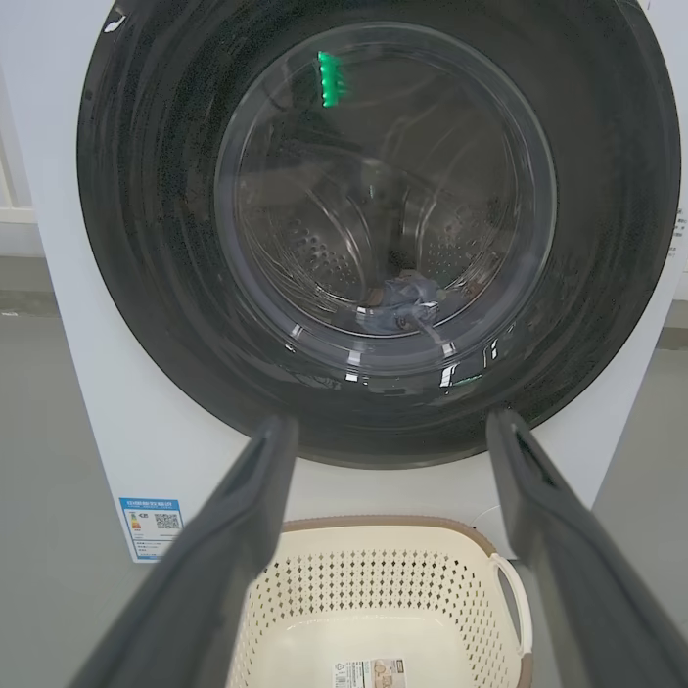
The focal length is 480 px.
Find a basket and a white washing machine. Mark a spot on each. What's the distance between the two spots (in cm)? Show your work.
Basket: at (379, 627), depth: about 54.9 cm
White washing machine: at (374, 189), depth: about 41.9 cm
Difference in the image plane: about 46.4 cm
Depth difference = 54.9 - 41.9 = 13.0 cm
Distance = sqrt(difference in the image plane^2 + depth difference^2) = sqrt(46.4^2 + 13.0^2) = 48.2 cm
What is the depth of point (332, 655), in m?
0.518
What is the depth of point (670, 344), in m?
1.278
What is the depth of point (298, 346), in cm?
45.4
